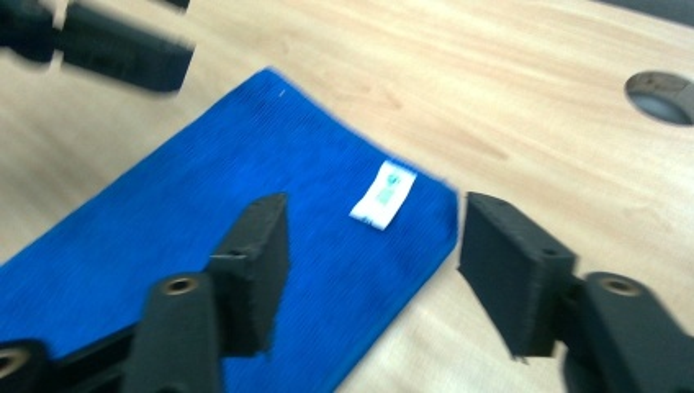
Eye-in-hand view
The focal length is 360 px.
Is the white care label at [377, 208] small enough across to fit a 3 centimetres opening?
yes
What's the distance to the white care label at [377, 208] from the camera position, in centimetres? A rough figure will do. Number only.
18
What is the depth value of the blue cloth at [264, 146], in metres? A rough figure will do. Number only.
0.21
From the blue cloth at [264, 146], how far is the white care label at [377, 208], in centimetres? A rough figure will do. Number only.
8
